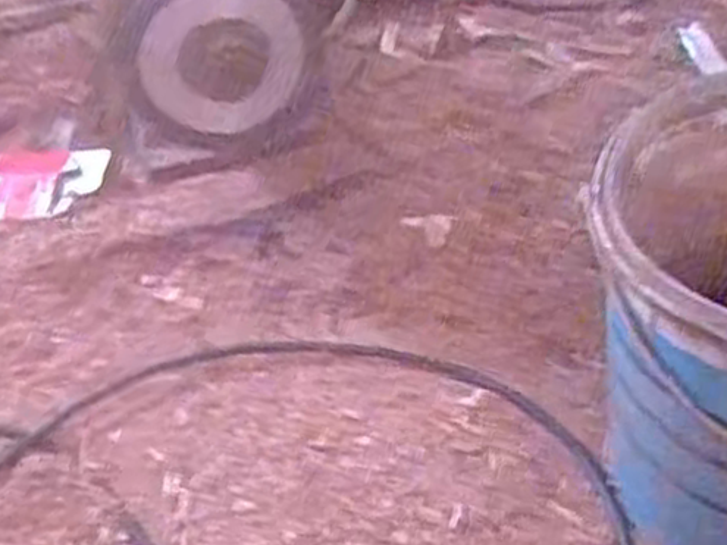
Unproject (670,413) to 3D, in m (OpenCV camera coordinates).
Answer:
(0.128, 0.059, 0.472)

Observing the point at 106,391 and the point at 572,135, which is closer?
the point at 106,391

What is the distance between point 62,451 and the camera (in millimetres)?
655

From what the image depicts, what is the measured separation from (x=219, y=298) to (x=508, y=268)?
18.6 cm

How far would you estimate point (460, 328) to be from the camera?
2.309 ft

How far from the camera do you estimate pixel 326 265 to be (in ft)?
2.525

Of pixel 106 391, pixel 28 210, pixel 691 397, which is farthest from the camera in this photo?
pixel 28 210

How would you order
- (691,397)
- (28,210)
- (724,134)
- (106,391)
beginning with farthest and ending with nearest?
(28,210), (106,391), (724,134), (691,397)

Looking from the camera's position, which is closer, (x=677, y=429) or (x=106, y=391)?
(x=677, y=429)

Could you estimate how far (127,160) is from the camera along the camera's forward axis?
0.856 meters

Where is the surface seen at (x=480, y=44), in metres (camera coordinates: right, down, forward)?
(0.098, -0.189, 0.963)

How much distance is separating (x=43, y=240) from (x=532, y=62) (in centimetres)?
39.7

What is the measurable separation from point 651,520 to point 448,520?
0.104 metres

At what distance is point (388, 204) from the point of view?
799 mm

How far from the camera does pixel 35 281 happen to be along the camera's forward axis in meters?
0.771

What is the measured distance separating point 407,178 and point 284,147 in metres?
0.094

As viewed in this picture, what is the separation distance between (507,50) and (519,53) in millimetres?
12

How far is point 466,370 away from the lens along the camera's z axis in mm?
672

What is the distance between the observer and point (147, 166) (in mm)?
856

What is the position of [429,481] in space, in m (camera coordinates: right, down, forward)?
(0.035, 0.112, 0.615)

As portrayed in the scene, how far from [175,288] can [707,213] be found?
34.6 centimetres

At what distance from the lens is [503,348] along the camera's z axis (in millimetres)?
683

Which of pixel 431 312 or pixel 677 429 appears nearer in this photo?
pixel 677 429
